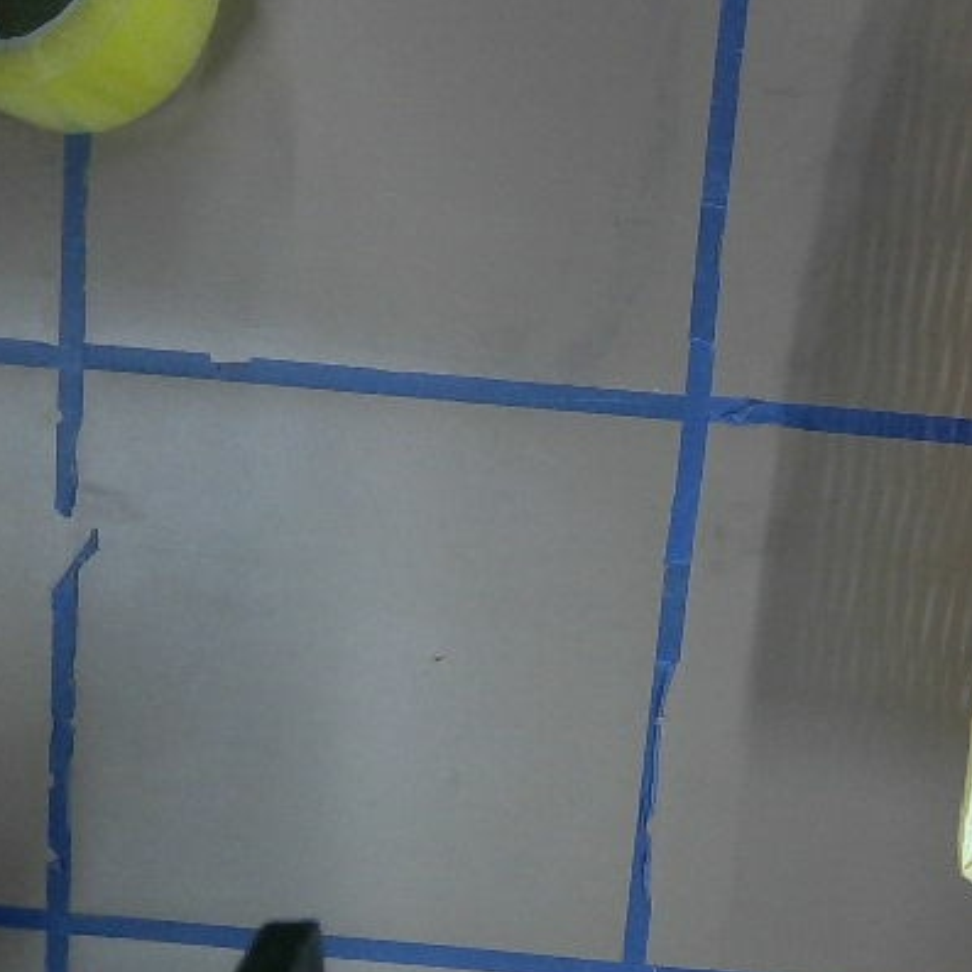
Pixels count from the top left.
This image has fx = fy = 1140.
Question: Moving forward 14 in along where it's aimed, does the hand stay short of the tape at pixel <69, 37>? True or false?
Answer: False

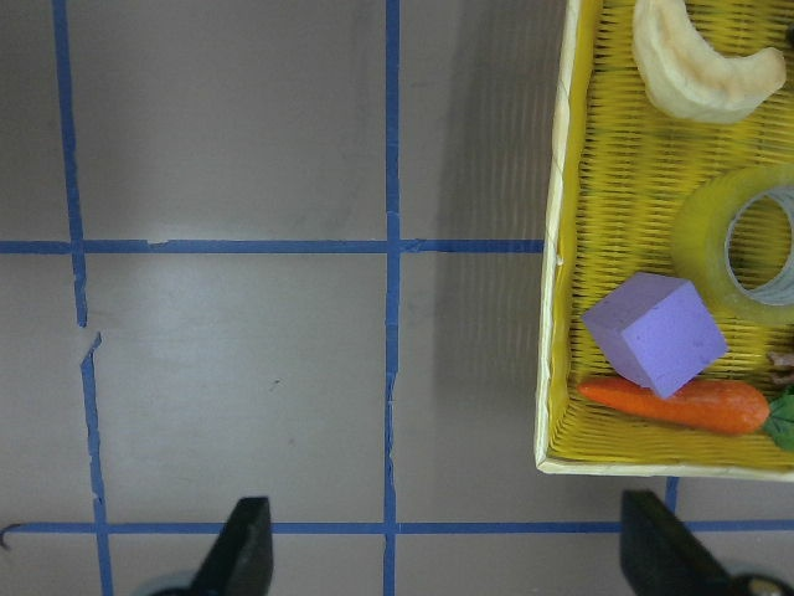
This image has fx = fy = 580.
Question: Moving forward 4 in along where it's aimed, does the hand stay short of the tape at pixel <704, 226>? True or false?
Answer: True

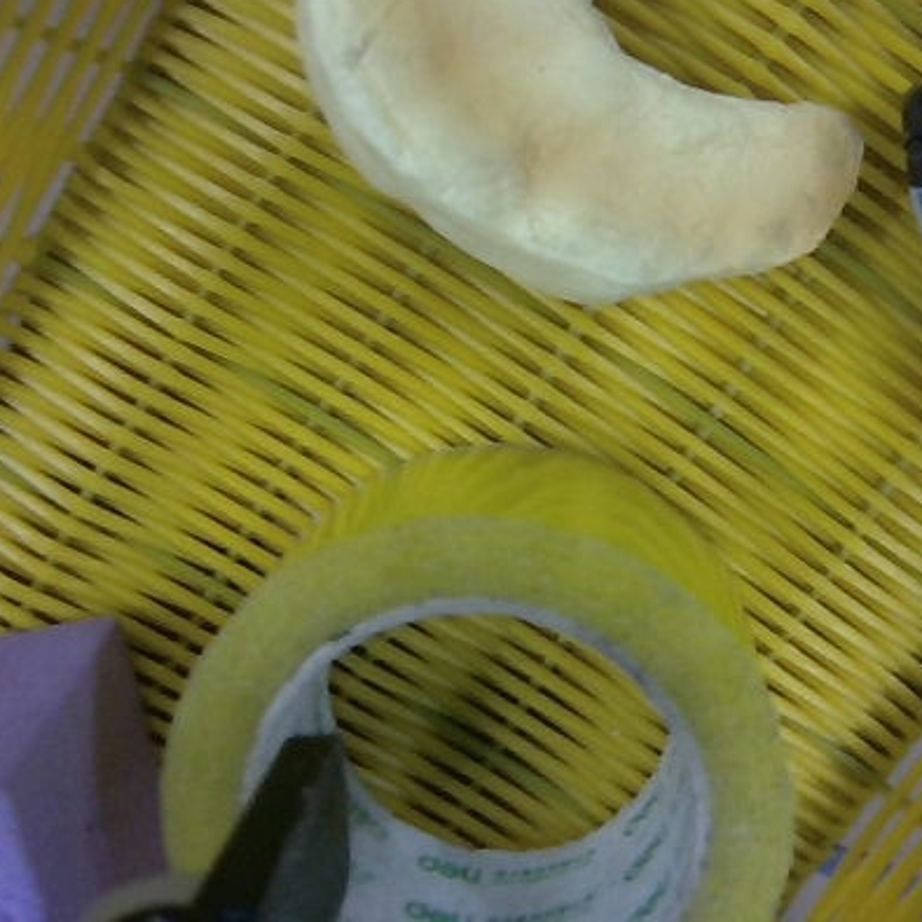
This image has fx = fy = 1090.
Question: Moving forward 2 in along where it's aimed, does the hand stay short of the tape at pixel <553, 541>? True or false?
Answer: False

